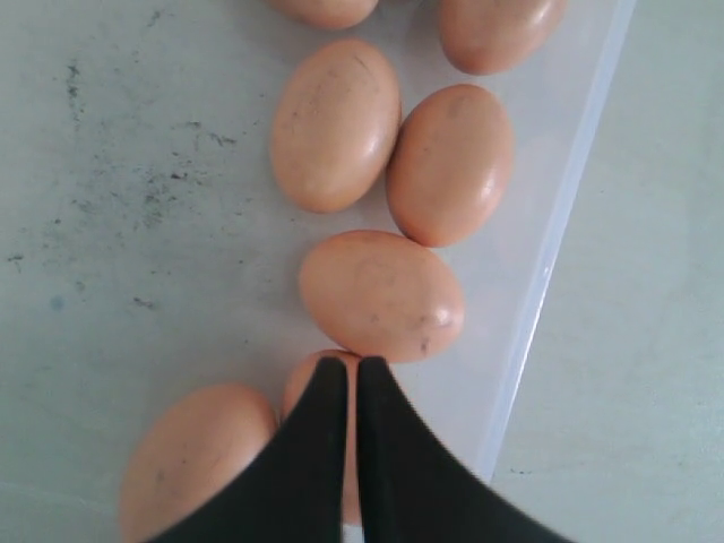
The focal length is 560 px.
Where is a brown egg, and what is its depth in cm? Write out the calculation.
Pixel: (381, 296)
Edges: (302, 296), (463, 296)
Size in pixels = 463 - 302 = 161 px
Physical size: about 5.4 cm
Distance = focal length * physical size / size in pixels = 560 * 5.4 / 161 = 18.8 cm
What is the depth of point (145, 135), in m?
0.198
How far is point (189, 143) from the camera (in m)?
0.201
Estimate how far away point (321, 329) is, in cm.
19.1
